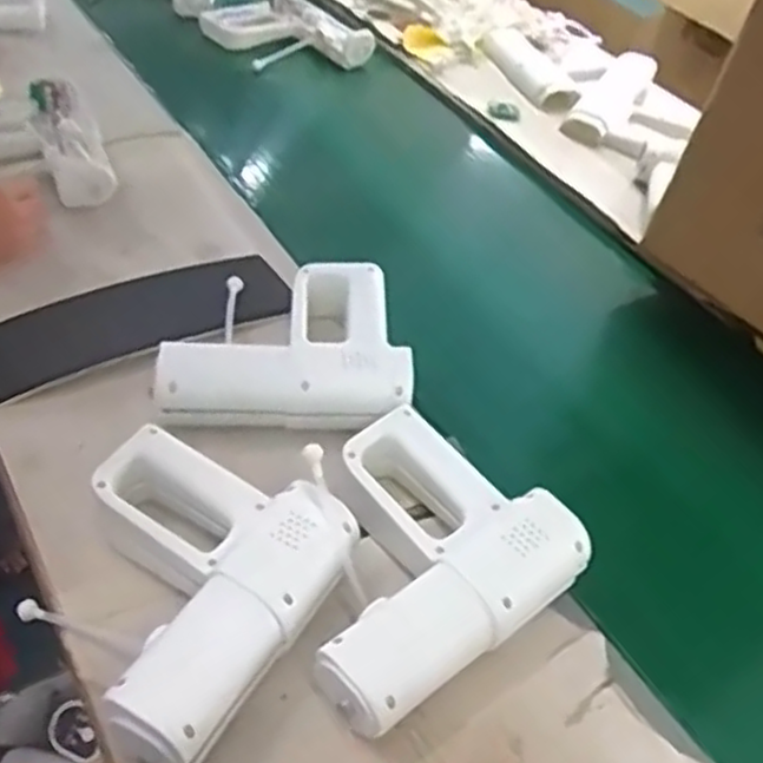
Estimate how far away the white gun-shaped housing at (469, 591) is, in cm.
60.0
